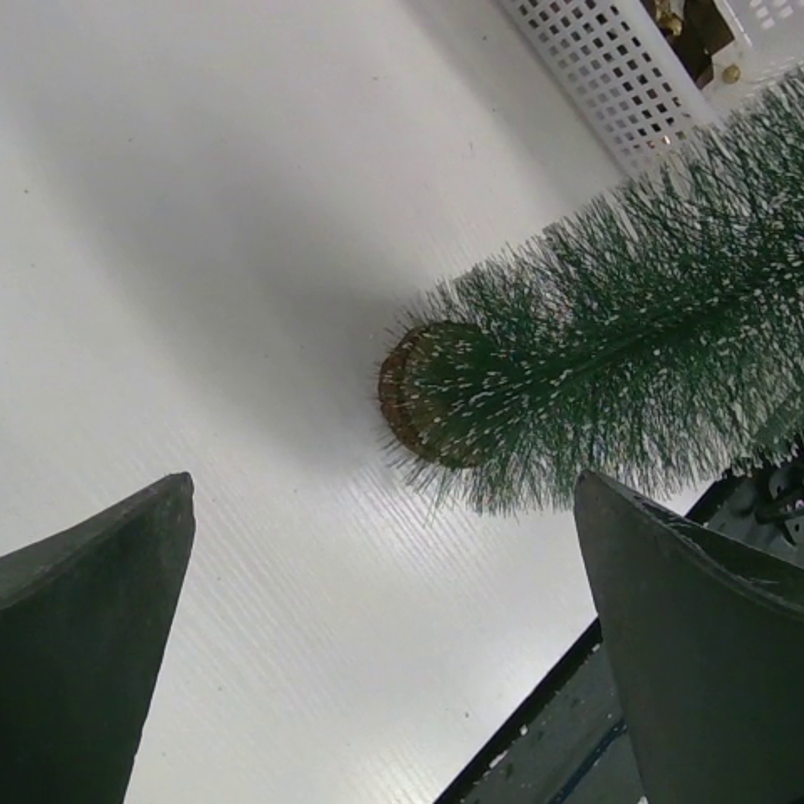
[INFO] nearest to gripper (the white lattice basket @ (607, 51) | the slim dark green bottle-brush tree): The slim dark green bottle-brush tree
